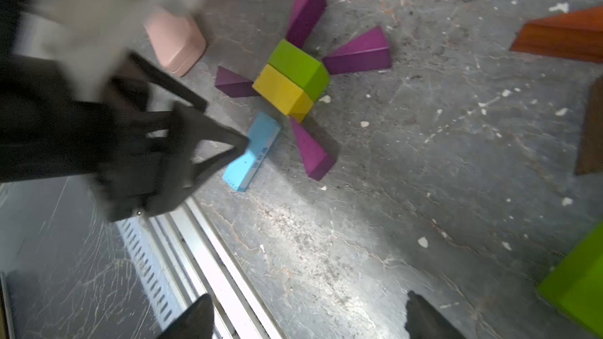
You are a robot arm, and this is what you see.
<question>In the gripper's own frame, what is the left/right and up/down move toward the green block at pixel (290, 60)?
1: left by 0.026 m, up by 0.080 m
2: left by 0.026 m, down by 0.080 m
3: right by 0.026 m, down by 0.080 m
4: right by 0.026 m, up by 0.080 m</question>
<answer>1</answer>
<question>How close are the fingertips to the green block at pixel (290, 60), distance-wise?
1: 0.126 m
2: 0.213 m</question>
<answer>2</answer>
